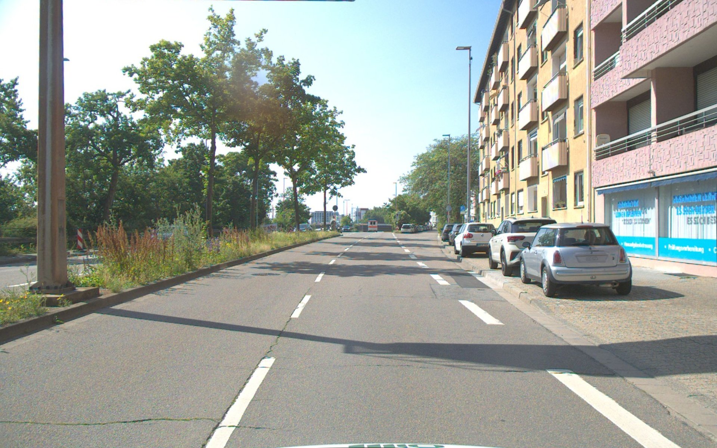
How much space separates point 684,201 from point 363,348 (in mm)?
12713

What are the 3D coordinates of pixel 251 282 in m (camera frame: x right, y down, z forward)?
(-2.83, 1.49, 15.17)

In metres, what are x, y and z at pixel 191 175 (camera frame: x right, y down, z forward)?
(-18.27, -4.51, 63.67)

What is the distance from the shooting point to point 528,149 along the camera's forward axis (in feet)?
113

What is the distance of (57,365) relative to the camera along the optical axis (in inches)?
248

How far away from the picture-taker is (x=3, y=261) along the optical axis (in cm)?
2622

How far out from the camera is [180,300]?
11563 mm

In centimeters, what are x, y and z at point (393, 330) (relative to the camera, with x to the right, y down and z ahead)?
(41, 153, 876)

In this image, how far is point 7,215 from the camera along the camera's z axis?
131 feet

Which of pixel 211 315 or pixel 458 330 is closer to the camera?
pixel 458 330

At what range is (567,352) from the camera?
7327 millimetres

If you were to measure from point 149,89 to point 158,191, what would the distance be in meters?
33.0

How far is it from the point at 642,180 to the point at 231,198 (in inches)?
2541

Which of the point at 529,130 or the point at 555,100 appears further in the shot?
the point at 529,130

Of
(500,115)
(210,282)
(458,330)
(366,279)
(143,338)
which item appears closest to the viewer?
(143,338)

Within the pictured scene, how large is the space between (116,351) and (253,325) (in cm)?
233

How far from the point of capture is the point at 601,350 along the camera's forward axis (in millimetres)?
7550

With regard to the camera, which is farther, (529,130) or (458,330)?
(529,130)

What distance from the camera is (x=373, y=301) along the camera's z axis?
11953 millimetres

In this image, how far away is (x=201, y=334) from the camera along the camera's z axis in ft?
26.9

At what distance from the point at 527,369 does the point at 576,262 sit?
5.95m

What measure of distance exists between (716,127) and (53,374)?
14518mm

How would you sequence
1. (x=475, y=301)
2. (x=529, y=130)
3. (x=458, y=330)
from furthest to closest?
(x=529, y=130), (x=475, y=301), (x=458, y=330)
